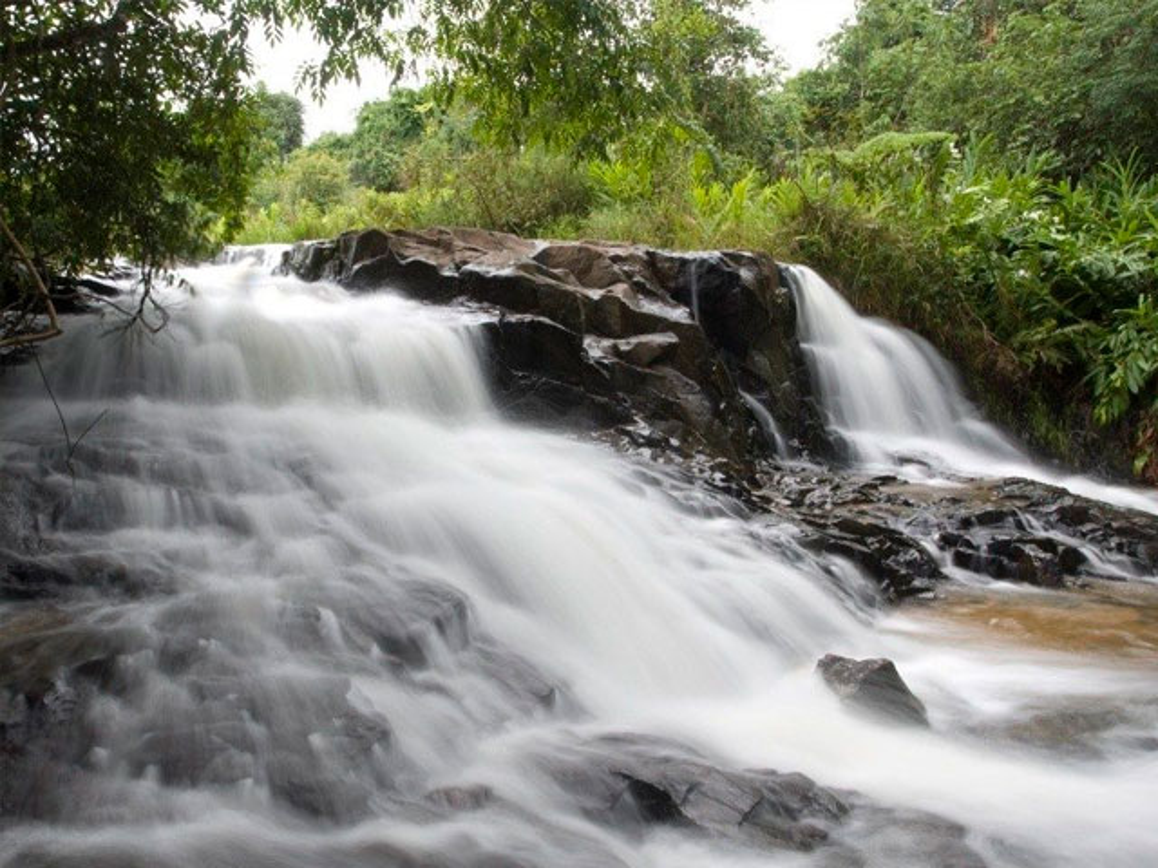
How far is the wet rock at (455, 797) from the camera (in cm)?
270.4
